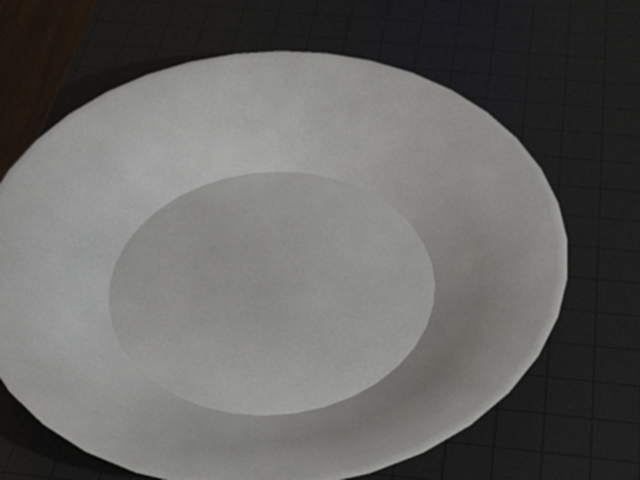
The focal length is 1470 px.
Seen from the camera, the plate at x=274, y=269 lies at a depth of 45.8 cm.
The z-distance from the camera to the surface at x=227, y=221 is 47.3 cm.
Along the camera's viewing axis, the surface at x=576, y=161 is 49.3 cm out.
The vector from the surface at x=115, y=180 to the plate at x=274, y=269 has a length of 6.3 cm.
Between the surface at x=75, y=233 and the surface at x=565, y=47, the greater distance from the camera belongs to the surface at x=565, y=47.
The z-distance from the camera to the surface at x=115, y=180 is 47.7 cm.
